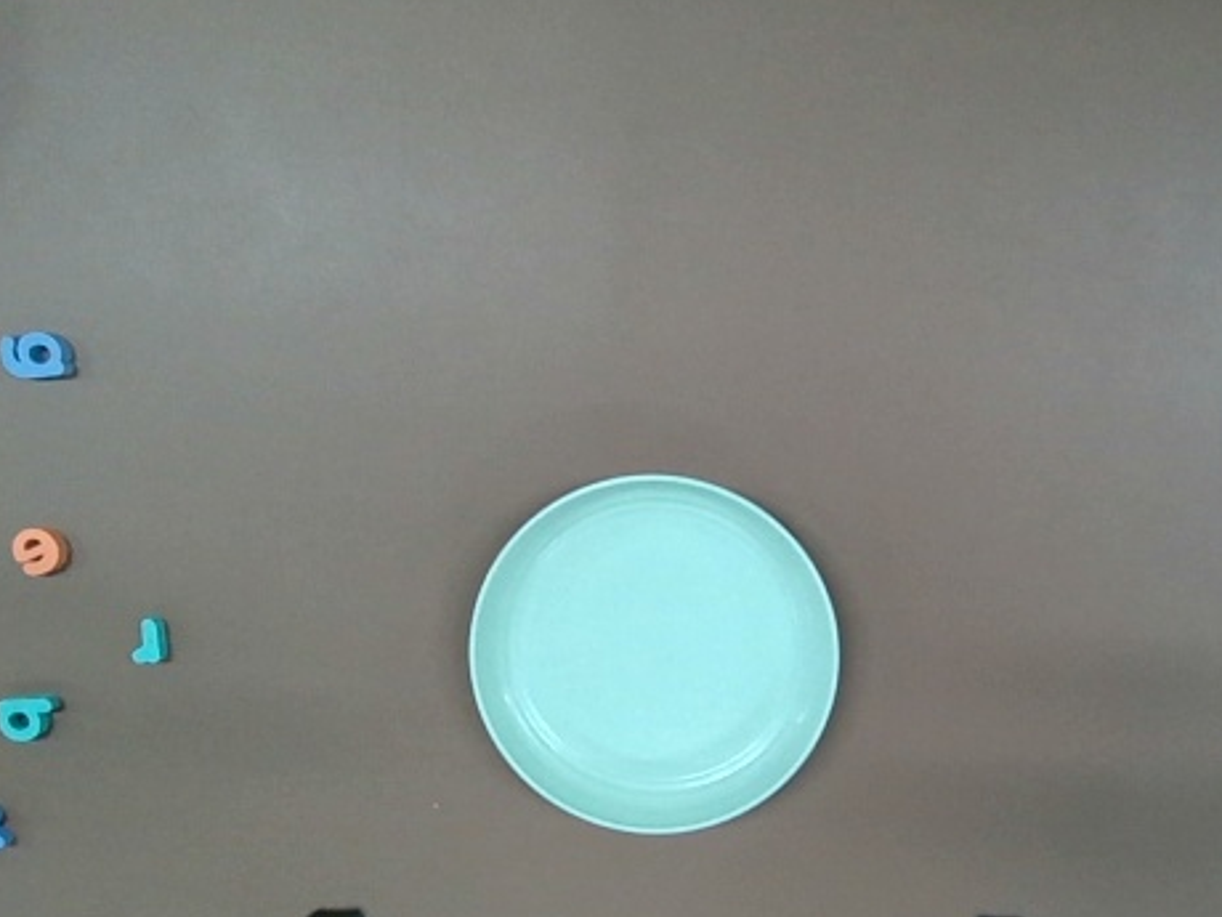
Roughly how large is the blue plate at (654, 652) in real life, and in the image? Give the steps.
True span ≈ 19.8 cm
Edges: (471, 655), (838, 655)
Span in pixels = 838 - 471 = 367 px
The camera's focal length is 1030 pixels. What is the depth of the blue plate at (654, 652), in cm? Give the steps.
Depth = focal length · true span / span in pixels = 1030 · 19.8 / 367 = 55.6 cm
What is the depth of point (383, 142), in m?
0.535
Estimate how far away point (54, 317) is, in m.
0.551
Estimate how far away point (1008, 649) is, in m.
0.576
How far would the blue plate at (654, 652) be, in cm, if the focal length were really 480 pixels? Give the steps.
Depth = focal length · true span / span in pixels = 480 · 19.8 / 367 = 25.9 cm
